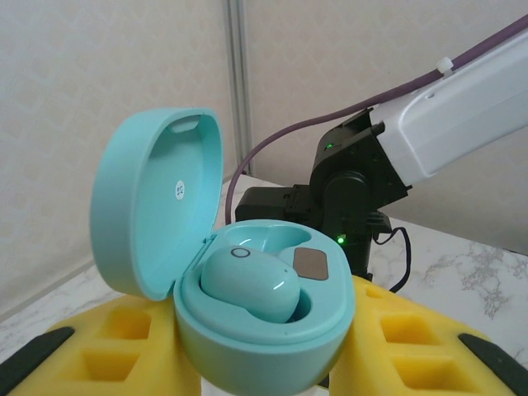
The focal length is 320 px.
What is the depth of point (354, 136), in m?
0.237
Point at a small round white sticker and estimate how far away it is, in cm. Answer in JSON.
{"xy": [180, 187], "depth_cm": 9.2}
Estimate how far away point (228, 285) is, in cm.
6.8
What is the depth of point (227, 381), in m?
0.064
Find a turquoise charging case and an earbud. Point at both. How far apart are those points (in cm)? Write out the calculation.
Turquoise charging case: pixel (160, 173), depth ~ 8.0 cm
Earbud: pixel (252, 280), depth ~ 6.7 cm
Gap across the image ~ 3.3 cm
Depth gap = 8.0 - 6.7 = 1.3 cm
Straight-line distance = sqrt(gap across the image**2 + depth gap**2) = sqrt(3.3**2 + 1.3**2) = 3.5 cm
